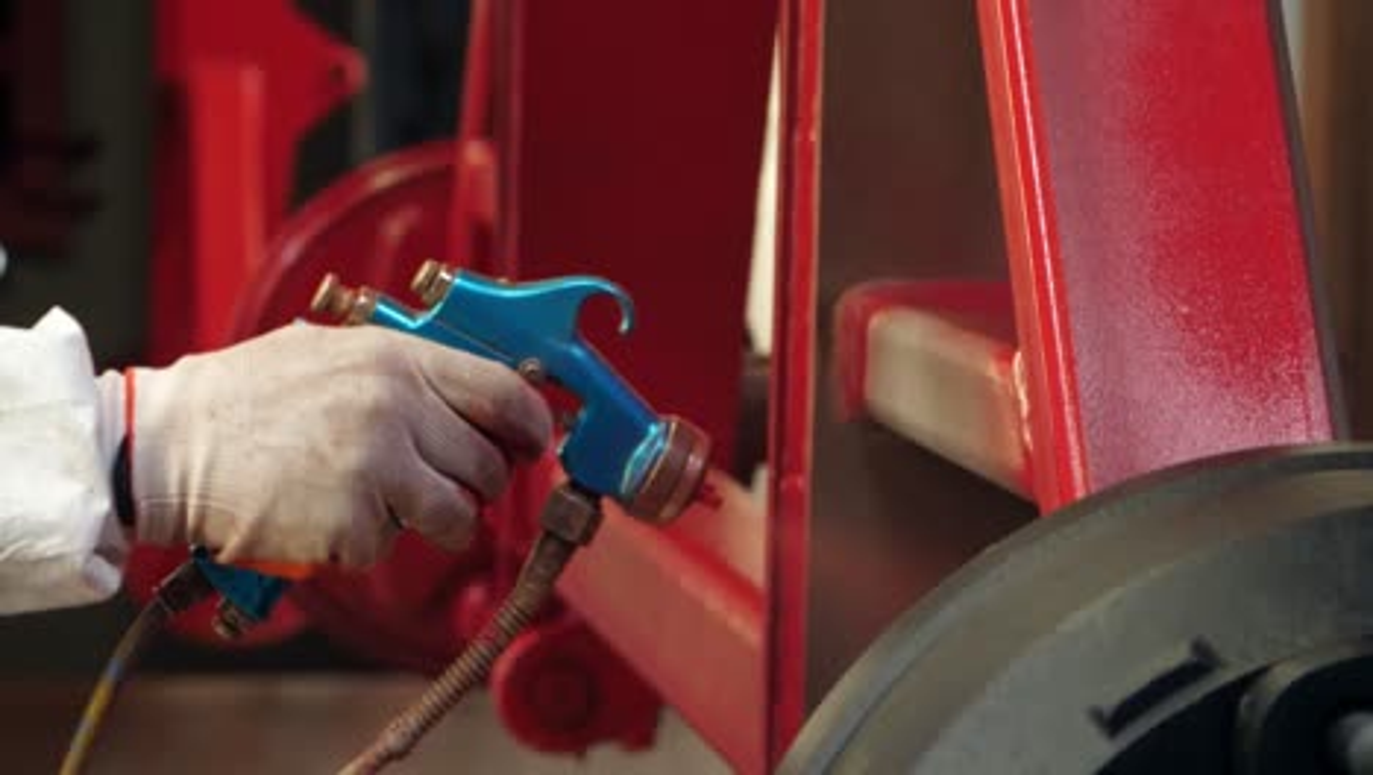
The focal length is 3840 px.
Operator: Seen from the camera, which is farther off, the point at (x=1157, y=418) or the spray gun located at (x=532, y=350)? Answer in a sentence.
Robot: The farther one is the spray gun located at (x=532, y=350).
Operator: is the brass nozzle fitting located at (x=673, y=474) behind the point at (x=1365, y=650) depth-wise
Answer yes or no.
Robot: yes
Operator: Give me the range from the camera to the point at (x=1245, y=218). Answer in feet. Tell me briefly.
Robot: 4.3 ft from the camera.
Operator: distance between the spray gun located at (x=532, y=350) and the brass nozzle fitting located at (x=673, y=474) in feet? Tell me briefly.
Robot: Roughly 0.3 ft.
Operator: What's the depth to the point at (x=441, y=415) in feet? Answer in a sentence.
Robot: It's 5.0 ft away.
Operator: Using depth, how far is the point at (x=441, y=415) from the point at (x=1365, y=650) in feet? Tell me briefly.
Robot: Best guess: 1.6 ft.
